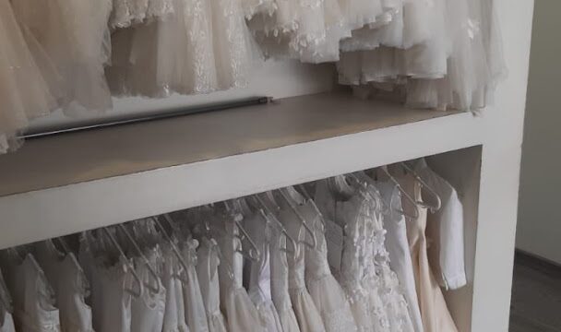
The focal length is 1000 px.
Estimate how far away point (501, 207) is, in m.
3.03
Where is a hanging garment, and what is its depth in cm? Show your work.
Pixel: (445, 231)
Opposite edges: (423, 160), (453, 289)
Span in the image = √((453 − 423)² + (289 − 160)²) = 132 px
Actual span ≈ 39.7 cm
Depth = focal length × actual span ÷ span in the image = 1000 × 39.7 ÷ 132 = 300.8 cm
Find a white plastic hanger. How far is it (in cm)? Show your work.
Pixel: (125, 265)
Opposite edges: (105, 227), (141, 295)
Span in the image = √((141 − 105)² + (295 − 227)²) = 77 px
Actual span ≈ 19.1 cm
Depth = focal length × actual span ÷ span in the image = 1000 × 19.1 ÷ 77 = 248.1 cm
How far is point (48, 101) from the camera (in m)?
2.03
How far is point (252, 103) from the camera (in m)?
2.97
